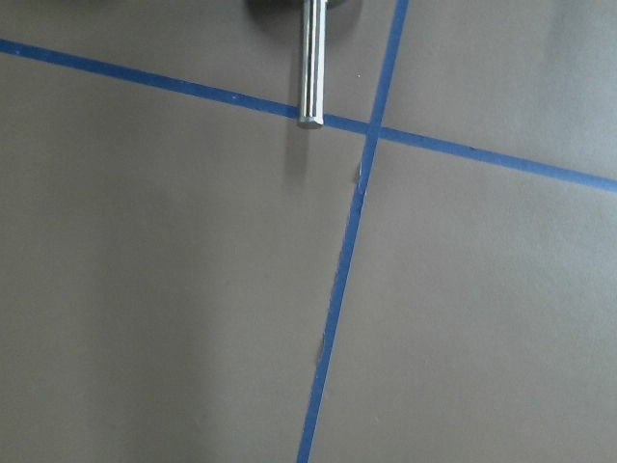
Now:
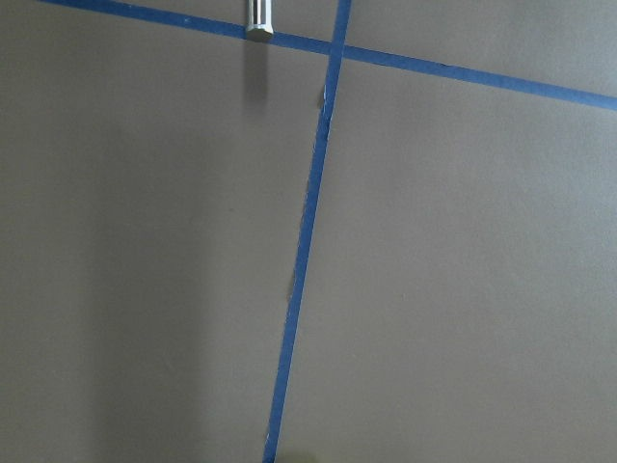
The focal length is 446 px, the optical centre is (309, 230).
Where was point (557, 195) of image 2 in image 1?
[572, 272]
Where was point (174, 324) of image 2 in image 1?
[207, 384]
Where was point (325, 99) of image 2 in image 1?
[360, 176]
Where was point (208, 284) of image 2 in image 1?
[241, 346]
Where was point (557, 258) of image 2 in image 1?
[570, 331]
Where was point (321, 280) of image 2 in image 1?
[349, 345]
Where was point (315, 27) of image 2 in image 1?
[354, 108]
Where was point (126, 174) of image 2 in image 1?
[169, 239]
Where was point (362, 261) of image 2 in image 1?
[388, 329]
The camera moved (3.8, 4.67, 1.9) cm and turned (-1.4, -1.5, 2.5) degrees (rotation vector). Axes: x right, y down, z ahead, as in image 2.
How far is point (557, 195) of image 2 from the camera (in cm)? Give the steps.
In image 1: (572, 272)
Lens distortion: small
Without the rotation = (572, 272) rotated by (1.4, 1.5, -2.5) degrees = (589, 250)
Disparity in y = 250 - 195 = 55 px
Pixels from centre = 250 - 230 = 20 px
Depth = (focal length × move down - pixels from centre × move ahead) / disparity = (446 × 4.67 - 20 × 1.9) / 55 = (2082.82 - 38) / 55 = 2044.82 / 55 = 37.2 cm
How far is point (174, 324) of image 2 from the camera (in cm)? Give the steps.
In image 1: (207, 384)
Lens distortion: small
Without the rotation = (207, 384) rotated by (1.4, 1.5, -2.5) degrees = (226, 375)
Disparity in x = 226 - 174 = 52 px
Pixels from centre = 226 - 309 = -83 px
Depth = (focal length × move right - pixels from centre × move ahead) / disparity = (446 × 3.8 - (-83) × 1.9) / 52 = (1694.8 - (-157.7)) / 52 = 1852.5 / 52 = 35.6 cm
